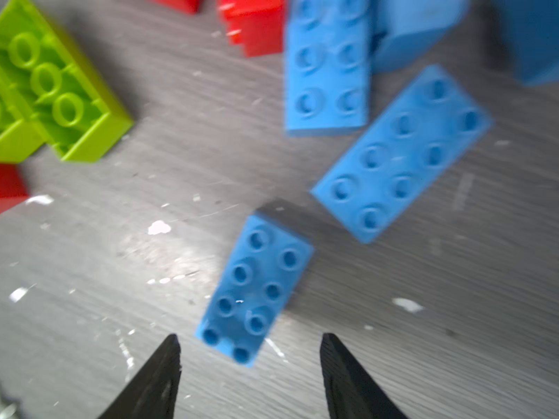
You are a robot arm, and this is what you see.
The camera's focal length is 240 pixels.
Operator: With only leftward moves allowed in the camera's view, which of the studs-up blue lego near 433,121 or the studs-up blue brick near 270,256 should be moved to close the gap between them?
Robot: The studs-up blue lego.
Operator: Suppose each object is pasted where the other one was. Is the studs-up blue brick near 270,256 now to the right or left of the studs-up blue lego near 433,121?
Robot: Right.
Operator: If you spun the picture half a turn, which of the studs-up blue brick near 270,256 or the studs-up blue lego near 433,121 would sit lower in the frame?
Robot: The studs-up blue lego.
